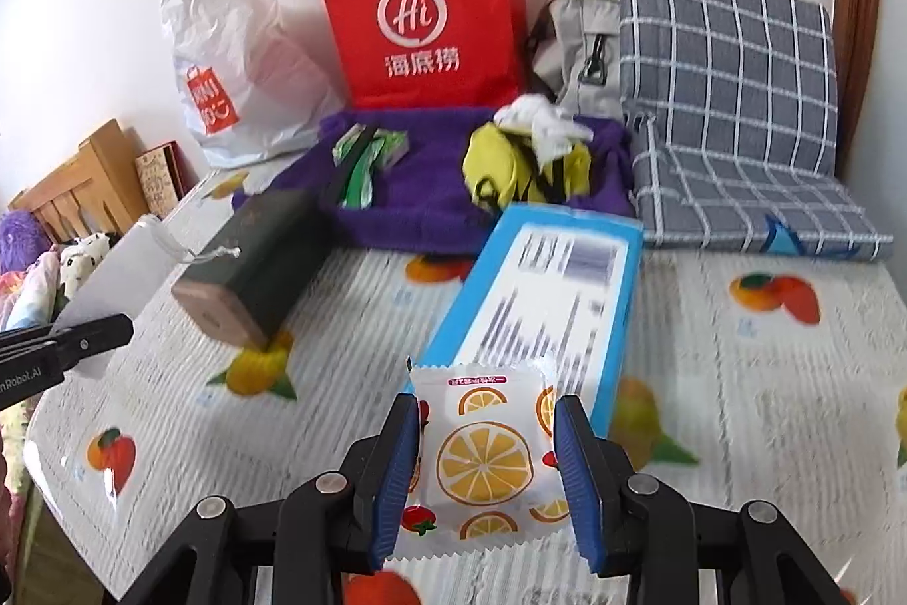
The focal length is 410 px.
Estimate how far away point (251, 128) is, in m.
0.44
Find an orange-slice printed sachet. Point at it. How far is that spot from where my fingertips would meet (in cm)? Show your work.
Where the fingertips would meet: pixel (490, 414), depth ≈ 12.9 cm
Orange-slice printed sachet: pixel (484, 463), depth ≈ 11.1 cm
Ahead = object depth − fingertip depth = 11.1 − 12.9 = -1.8 cm
Right of the fingertips ≈ -0.2 cm
Down from the fingertips ≈ 1.0 cm
Distance = √(ahead² + right² + down²) = √((-1.8)² + (-0.2)² + 1.0²) = 2.1 cm
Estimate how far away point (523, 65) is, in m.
0.44
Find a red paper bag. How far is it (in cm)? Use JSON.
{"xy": [424, 0], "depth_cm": 36.8}
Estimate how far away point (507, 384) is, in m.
0.13
